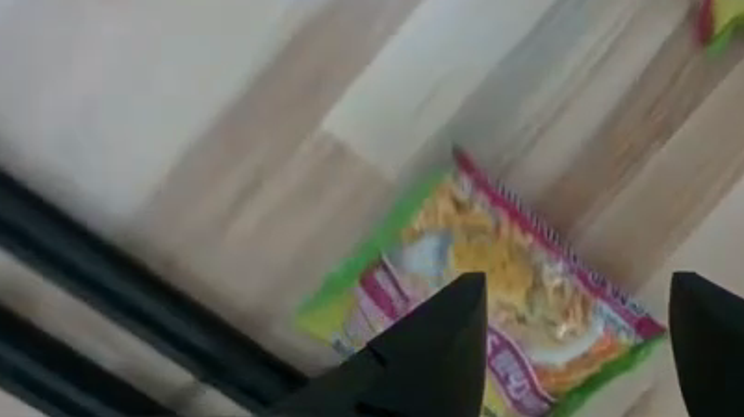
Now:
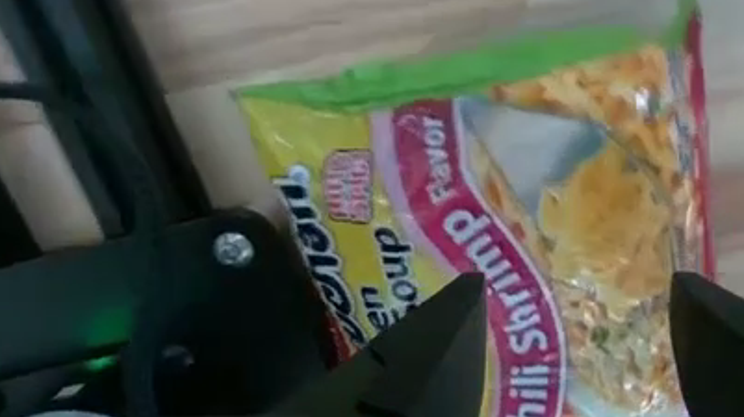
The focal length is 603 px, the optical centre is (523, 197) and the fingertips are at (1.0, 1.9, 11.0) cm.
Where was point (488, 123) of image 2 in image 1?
[401, 259]
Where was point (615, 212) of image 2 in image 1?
[478, 260]
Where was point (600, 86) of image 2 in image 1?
[434, 211]
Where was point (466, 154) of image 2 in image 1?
[401, 281]
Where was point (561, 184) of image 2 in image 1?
[445, 264]
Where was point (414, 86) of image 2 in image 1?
[360, 265]
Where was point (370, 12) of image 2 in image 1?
[322, 239]
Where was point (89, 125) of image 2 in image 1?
[236, 380]
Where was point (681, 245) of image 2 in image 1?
[525, 252]
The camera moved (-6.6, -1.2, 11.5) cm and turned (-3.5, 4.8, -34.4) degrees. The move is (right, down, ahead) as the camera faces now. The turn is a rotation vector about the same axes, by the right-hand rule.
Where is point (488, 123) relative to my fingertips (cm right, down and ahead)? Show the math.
Match in image 1: (401, 259)
Lens distortion: small
Without the rotation = (401, 259) rotated by (3.5, -4.8, 34.4) degrees = (347, 129)
Shift in x = 347 − 488 = -141 px
Pixels from centre = 347 − 523 = -176 px
Depth = (focal length × move right − pixels from centre × move ahead) ÷ shift = (603 × (-6.6) − (-176) × 11.5) ÷ (-141) = (-3979.8 − (-2024)) ÷ (-141) = -1955.8 ÷ (-141) = 13.9 cm
Right of the camera = (x − centre x) × depth ÷ focal length = (488 − 523) × 13.9 ÷ 603 = -0.8 cm
Down from the camera = (y − centre y) × depth ÷ focal length = (123 − 197) × 13.9 ÷ 603 = -1.7 cm
Offset = (right, down, depth) − fingertips = (-0.8, -1.7, 13.9) − (1.0, 1.9, 11.0) = (-1.8, -3.6, 2.9) cm
Between the fingers? no
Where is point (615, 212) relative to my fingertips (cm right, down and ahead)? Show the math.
Match in image 1: (478, 260)
Lens distortion: small
Without the rotation = (478, 260) rotated by (3.5, -4.8, 34.4) degrees = (413, 174)
Shift in x = 413 − 615 = -202 px
Pixels from centre = 413 − 523 = -110 px
Depth = (focal length × move right − pixels from centre × move ahead) ÷ shift = (603 × (-6.6) − (-110) × 11.5) ÷ (-202) = (-3979.8 − (-1265)) ÷ (-202) = -2714.8 ÷ (-202) = 13.4 cm
Right of the camera = (x − centre x) × depth ÷ focal length = (615 − 523) × 13.4 ÷ 603 = 2.0 cm
Down from the camera = (y − centre y) × depth ÷ focal length = (212 − 197) × 13.4 ÷ 603 = 0.3 cm
Offset = (right, down, depth) − fingertips = (2.0, 0.3, 13.4) − (1.0, 1.9, 11.0) = (1.0, -1.6, 2.4) cm
Between the fingers? no
